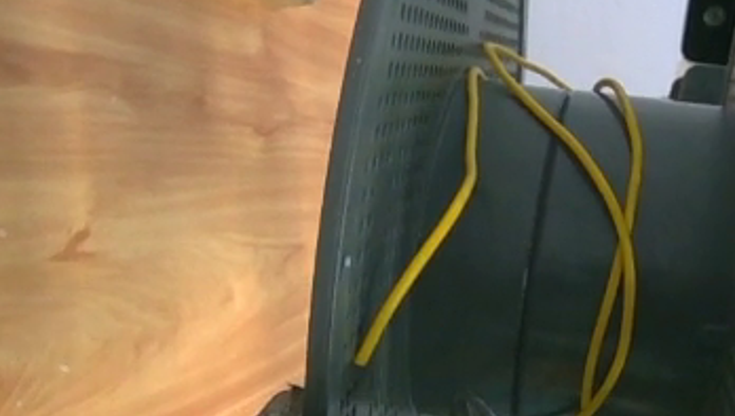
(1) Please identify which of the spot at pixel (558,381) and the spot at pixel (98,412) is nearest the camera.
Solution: the spot at pixel (558,381)
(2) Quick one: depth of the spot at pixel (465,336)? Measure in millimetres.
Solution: 188 mm
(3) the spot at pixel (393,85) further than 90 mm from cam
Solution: yes
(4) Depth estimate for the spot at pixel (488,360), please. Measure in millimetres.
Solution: 189 mm
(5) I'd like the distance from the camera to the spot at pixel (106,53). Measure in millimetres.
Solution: 358 mm
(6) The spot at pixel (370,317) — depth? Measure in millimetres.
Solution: 154 mm
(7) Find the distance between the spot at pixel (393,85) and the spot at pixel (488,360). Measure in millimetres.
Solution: 68 mm
